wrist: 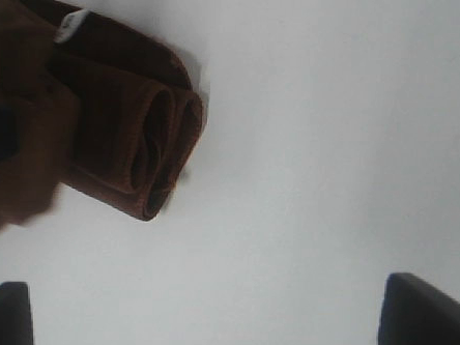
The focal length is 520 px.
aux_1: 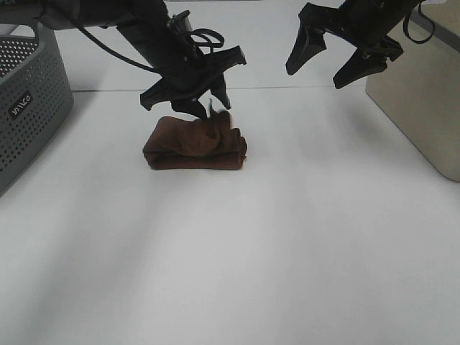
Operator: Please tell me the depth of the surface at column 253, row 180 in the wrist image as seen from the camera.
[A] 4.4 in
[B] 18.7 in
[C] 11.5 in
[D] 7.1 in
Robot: [C] 11.5 in
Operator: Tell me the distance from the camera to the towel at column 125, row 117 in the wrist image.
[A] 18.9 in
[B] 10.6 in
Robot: [B] 10.6 in
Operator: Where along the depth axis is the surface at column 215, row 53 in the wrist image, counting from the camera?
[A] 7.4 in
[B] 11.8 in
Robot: [B] 11.8 in
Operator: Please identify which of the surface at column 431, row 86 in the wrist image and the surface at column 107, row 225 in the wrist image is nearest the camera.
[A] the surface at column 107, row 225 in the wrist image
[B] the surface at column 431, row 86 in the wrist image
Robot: [B] the surface at column 431, row 86 in the wrist image
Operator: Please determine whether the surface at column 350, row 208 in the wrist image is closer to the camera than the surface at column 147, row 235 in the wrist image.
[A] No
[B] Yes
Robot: [B] Yes
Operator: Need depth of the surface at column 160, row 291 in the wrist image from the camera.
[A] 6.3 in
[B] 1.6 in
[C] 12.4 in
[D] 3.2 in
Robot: [C] 12.4 in
